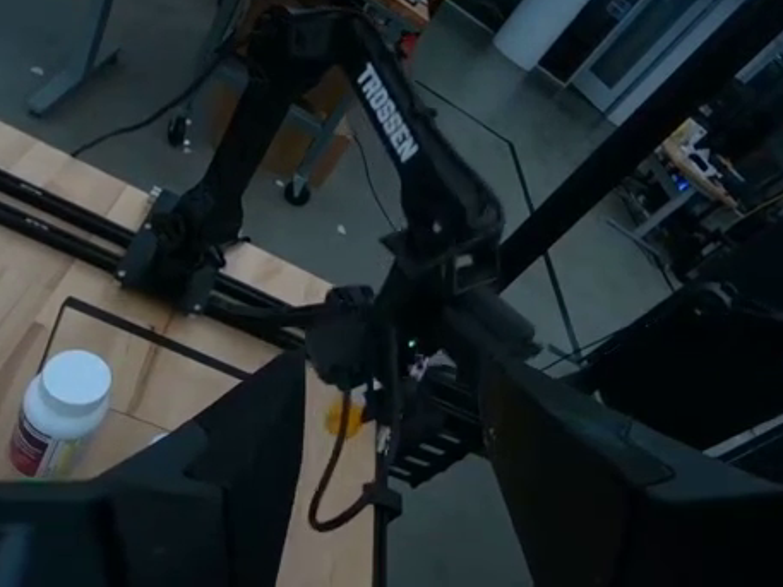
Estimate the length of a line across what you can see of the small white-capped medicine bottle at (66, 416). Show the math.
Actual span ≈ 6.3 cm
Opposite edges: (22, 402), (97, 426)
Span in the image = √((97 − 22)² + (426 − 402)²) = 79 px
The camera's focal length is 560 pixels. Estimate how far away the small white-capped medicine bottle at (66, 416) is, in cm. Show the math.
Depth = focal length × actual span / span in the image = 560 × 6.3 / 79 = 44.7 cm
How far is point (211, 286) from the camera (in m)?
0.788
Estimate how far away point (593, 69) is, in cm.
611.7
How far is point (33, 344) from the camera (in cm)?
62.9
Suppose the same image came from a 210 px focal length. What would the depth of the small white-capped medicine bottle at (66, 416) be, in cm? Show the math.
Depth = focal length × actual span / span in the image = 210 × 6.3 / 79 = 16.7 cm
